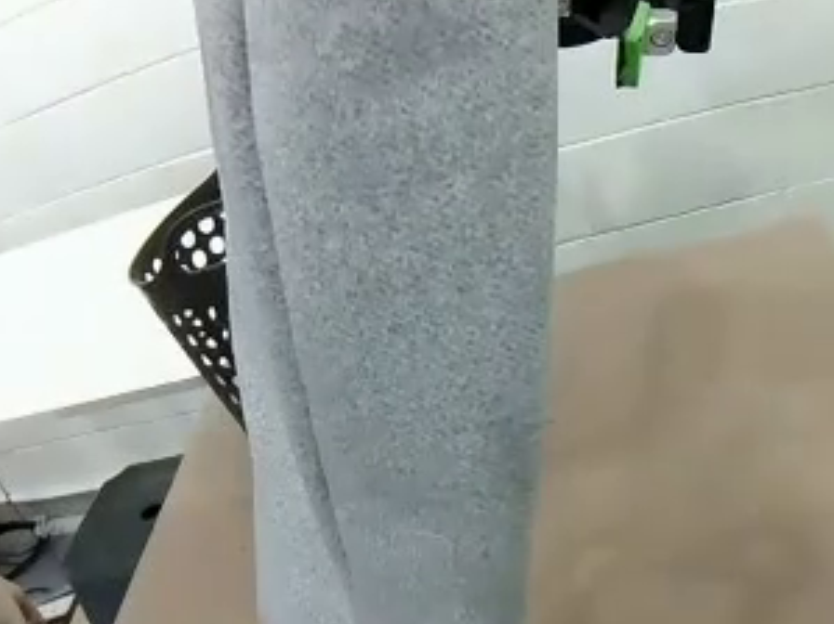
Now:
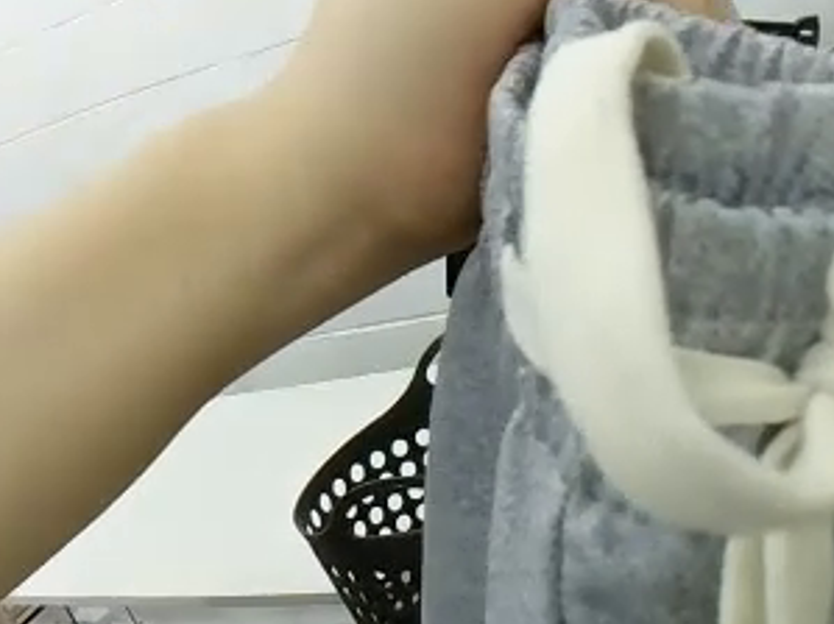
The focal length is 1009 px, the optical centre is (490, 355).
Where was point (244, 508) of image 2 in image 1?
[88, 323]
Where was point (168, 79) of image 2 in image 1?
out of view
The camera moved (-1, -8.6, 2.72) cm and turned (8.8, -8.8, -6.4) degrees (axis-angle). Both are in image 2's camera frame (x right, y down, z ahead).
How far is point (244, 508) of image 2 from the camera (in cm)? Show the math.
Same point in image 1: (88, 323)
Lens distortion: too large to triangulate
Estimated depth: about 121.0 cm
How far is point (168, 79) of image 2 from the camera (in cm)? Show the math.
Same point in image 1: out of view, so can't triangulate
Estimated depth: about 185.2 cm
